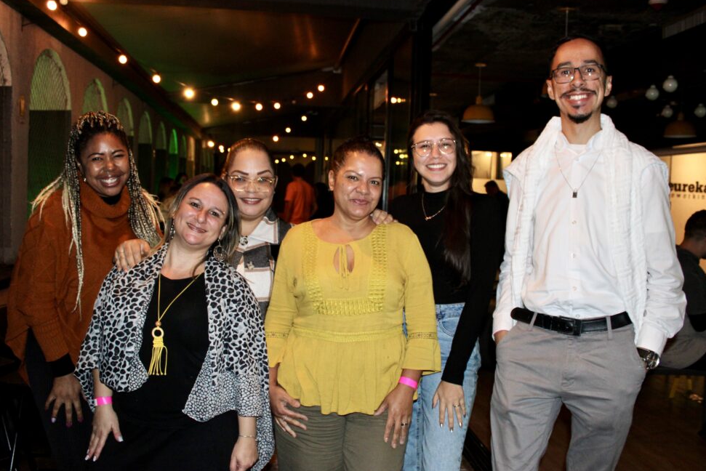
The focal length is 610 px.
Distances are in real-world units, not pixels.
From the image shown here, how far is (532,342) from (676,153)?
10478 millimetres

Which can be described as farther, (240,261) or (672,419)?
(672,419)

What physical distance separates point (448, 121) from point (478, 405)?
3.11m

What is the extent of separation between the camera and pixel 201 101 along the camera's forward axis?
1447cm

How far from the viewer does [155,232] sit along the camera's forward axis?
2.87 meters

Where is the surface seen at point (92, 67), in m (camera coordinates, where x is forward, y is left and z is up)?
(9.86, 4.24, 2.74)

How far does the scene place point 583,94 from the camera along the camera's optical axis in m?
2.20

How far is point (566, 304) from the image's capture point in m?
2.19

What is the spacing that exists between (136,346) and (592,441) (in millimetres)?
1649

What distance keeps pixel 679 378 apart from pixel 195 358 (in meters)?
5.42

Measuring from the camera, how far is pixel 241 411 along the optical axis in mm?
2071

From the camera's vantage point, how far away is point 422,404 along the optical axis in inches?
96.0

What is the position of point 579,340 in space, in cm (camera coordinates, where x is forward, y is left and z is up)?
(217, -81, -37)

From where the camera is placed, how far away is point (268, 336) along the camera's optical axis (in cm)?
230

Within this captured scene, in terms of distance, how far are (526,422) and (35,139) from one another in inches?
315

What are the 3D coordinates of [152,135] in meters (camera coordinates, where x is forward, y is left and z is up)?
(15.37, 5.09, 2.53)

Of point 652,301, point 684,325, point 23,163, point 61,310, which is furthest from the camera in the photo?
point 23,163

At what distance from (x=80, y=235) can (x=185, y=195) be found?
69 cm

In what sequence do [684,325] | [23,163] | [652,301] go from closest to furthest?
[652,301], [684,325], [23,163]

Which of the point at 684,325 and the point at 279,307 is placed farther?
the point at 684,325

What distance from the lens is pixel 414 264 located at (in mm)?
2213

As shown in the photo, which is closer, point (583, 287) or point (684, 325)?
point (583, 287)

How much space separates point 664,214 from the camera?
7.01 ft
